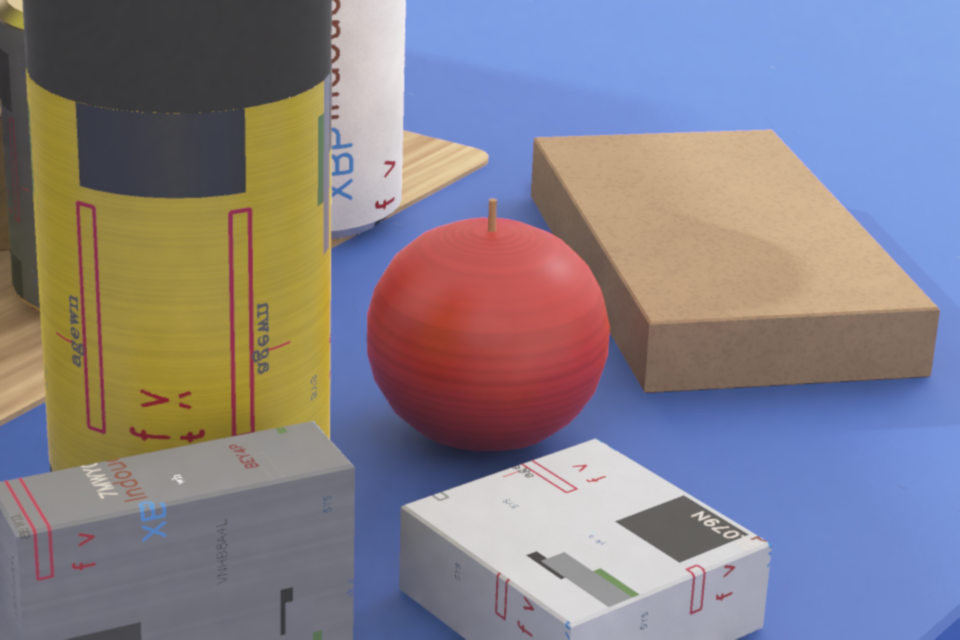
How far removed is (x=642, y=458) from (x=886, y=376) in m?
0.107

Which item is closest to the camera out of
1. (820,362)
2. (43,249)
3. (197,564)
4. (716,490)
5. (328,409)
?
(197,564)

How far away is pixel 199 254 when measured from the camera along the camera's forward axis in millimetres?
505

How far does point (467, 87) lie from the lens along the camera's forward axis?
0.986 m

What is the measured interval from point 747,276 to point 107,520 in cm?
31.2

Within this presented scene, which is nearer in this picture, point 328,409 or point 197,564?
point 197,564

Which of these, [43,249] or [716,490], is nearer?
[43,249]

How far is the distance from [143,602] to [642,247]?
11.99 inches

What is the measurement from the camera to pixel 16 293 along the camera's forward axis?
738 mm

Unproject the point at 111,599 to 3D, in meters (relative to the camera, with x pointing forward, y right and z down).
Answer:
(0.485, -0.086, 0.065)

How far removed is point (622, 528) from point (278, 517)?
109 millimetres

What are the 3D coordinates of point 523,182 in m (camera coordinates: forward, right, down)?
(0.874, 0.018, -0.058)

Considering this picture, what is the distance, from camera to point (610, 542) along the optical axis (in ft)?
1.822

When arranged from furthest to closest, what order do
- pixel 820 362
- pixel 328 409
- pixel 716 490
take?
pixel 820 362 → pixel 716 490 → pixel 328 409

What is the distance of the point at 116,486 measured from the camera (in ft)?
1.600

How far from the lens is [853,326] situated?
2.304ft

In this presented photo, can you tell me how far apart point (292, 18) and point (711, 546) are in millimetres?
180

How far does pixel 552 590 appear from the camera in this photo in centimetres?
53.3

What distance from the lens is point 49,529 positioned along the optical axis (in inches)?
18.51

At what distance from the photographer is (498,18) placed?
1091 mm

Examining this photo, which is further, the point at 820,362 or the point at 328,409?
the point at 820,362

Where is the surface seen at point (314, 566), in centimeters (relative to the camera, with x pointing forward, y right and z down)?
(50.8, -4.0, 6.0)

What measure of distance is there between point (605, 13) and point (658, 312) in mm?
443
